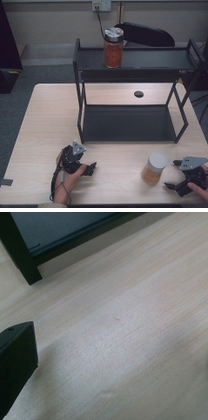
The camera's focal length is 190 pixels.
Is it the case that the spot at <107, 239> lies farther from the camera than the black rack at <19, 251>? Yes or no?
Yes
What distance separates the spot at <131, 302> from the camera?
103 mm
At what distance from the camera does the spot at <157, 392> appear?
83 mm
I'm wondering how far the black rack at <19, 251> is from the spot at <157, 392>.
90 mm
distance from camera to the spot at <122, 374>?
86 mm
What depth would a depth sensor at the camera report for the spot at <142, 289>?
107 mm
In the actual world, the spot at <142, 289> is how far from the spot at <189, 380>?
53 mm
